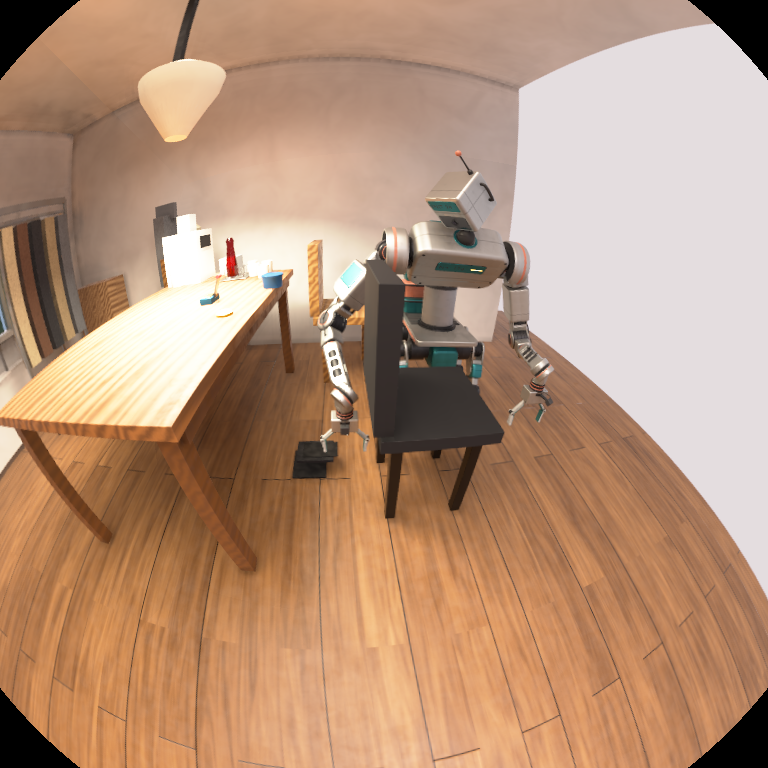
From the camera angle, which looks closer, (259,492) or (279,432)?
(259,492)

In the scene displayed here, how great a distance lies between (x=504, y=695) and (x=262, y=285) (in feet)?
6.516

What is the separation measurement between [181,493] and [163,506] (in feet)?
0.380

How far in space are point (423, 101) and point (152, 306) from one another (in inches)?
94.22

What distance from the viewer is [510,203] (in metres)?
2.078

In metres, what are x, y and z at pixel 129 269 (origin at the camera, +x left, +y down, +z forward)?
(2.357, -1.060, 1.867)

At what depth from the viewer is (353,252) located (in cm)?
219.7

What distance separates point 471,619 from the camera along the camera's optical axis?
747 millimetres

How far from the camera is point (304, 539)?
39.79 inches

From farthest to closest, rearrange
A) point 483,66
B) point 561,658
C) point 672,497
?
point 483,66 → point 672,497 → point 561,658

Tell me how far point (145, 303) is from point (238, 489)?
3.718 ft

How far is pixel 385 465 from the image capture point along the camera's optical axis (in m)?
1.382

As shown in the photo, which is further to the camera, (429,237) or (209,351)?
(429,237)

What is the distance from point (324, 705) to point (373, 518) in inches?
30.09

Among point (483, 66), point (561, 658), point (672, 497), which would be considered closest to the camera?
point (561, 658)

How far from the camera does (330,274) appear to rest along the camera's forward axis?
2268mm

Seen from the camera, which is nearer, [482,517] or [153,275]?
[482,517]

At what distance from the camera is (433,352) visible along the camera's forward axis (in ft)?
4.392

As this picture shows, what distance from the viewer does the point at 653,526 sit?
0.941 meters

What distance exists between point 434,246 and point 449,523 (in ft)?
3.574

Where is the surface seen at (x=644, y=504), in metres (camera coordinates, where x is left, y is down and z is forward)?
(-1.423, 0.658, 1.070)

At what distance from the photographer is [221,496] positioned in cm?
113.0

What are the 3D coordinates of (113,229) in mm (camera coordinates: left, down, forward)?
(2485, -1420, 1623)
